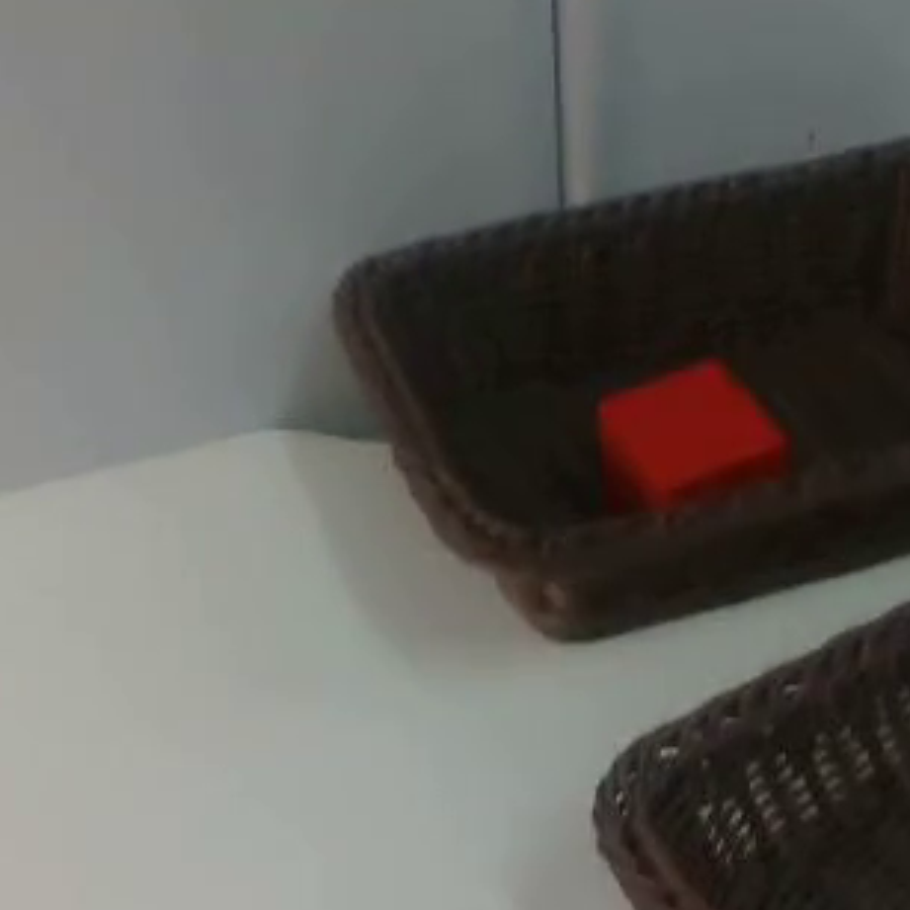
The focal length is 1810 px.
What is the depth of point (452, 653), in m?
0.636
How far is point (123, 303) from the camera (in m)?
0.666
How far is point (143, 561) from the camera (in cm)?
67.3
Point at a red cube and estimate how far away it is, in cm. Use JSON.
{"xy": [692, 437], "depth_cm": 62.4}
